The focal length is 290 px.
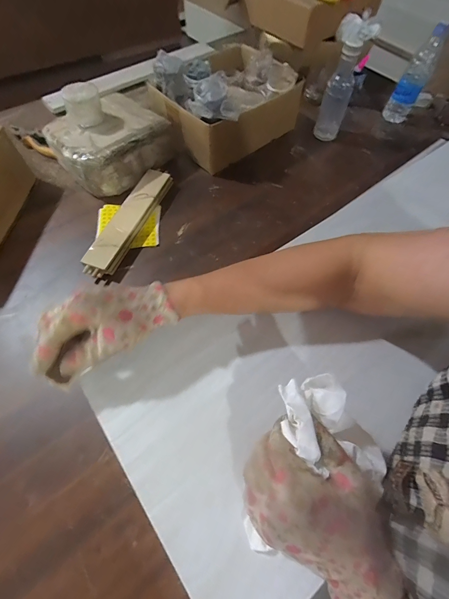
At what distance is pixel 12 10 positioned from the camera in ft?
3.394

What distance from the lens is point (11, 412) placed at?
43.5 cm

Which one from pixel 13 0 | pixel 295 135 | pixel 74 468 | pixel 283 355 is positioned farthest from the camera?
pixel 13 0

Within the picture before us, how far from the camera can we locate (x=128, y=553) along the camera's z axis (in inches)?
14.38

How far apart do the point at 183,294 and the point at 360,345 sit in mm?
215

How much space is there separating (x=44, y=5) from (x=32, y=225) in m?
1.027

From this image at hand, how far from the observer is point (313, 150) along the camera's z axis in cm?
76.2

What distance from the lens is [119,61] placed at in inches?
45.42

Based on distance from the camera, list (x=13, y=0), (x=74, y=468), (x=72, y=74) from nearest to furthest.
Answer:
(x=74, y=468) < (x=13, y=0) < (x=72, y=74)

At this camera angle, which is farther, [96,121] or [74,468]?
[96,121]

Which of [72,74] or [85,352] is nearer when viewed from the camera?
[85,352]

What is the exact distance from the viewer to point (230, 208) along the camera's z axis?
0.661m

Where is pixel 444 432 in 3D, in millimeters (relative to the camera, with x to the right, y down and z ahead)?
(170, 103, 225)

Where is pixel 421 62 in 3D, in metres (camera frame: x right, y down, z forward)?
(0.477, -0.573, 0.705)

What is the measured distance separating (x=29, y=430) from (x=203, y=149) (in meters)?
0.634

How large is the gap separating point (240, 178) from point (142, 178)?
0.758 feet

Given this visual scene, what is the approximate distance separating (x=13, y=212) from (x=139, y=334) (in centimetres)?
50.5

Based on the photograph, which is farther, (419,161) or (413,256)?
(419,161)

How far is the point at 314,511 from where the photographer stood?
0.663 feet

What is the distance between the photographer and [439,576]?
0.186 meters

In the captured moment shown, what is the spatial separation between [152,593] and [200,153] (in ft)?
2.549

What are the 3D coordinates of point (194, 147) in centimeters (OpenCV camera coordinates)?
(-7.1, -36.0, 68.8)

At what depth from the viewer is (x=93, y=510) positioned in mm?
380
